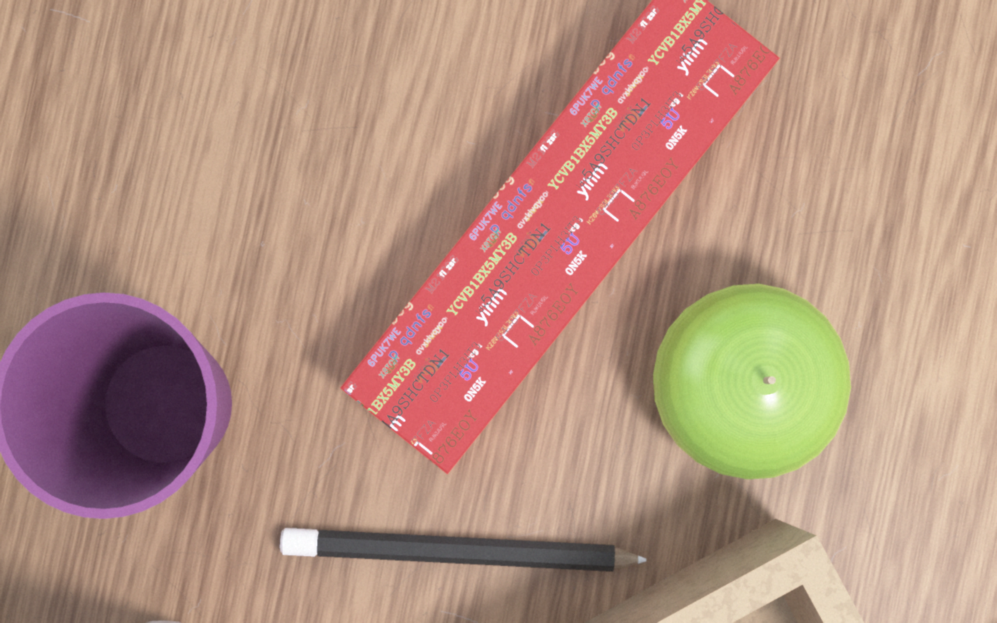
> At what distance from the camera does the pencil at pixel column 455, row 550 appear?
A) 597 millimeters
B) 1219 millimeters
A) 597 millimeters
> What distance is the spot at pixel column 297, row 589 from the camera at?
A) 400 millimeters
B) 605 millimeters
B) 605 millimeters
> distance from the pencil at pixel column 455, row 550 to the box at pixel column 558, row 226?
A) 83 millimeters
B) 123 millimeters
B) 123 millimeters
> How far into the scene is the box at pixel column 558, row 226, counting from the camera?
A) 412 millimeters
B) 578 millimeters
B) 578 millimeters
